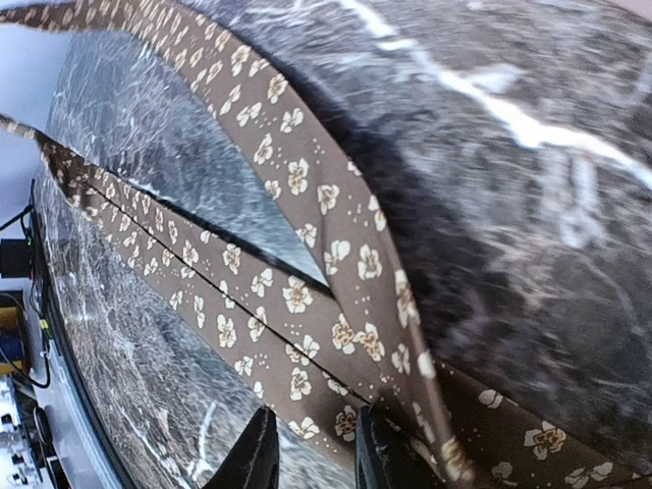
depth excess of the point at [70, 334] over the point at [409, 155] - 215 mm
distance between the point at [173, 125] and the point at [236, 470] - 160 mm
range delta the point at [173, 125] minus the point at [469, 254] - 83 mm
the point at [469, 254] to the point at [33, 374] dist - 907 mm
